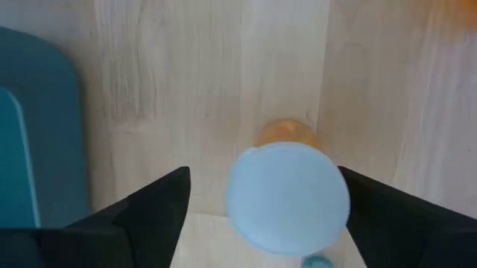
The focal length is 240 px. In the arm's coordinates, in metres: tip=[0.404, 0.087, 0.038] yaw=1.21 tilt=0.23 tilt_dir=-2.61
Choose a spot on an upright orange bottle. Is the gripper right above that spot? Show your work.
Upright orange bottle: pixel (288, 195)
Spot straight below the gripper: (262, 178)
Gap right in the image ~ 0.012 m
Gap up in the image ~ 0.003 m
Image right, in the arm's axes = (cos(yaw), sin(yaw)) = (cos(1.21), sin(1.21)) = (0.353, 0.936)
Image up, in the arm's axes = (-sin(yaw), cos(yaw)) = (-0.936, 0.353)
Move = gap right * image right + gap up * image up = 0.012 * (0.353, 0.936) + 0.003 * (-0.936, 0.353) = (0.001, 0.012) m
Goal = tip + move = (0.404, 0.087) + (0.001, 0.012) = (0.405, 0.099) m
Length of the move = sqrt(0.001**2 + 0.012**2) = 0.012 m
Lined up (within 0.02 m)? 0.012 < 0.02, so yes
